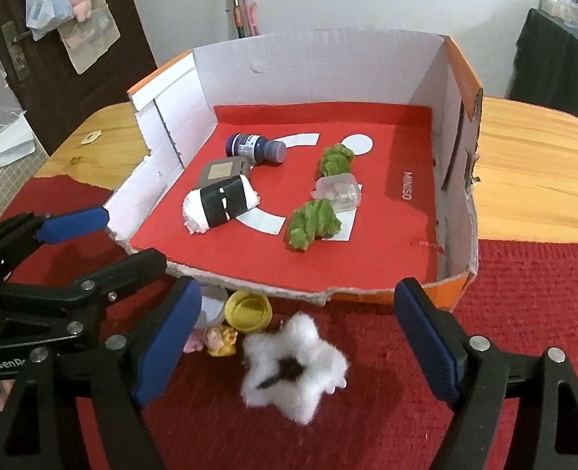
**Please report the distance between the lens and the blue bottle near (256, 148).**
27.6 cm.

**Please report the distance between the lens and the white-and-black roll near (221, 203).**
23.2 cm.

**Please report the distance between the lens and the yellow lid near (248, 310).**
20.0 cm.

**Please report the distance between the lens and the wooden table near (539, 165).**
22.9 cm.

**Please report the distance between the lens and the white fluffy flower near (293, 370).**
16.4 cm.

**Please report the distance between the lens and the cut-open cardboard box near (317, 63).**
26.5 cm.

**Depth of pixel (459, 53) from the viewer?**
15.6 cm.

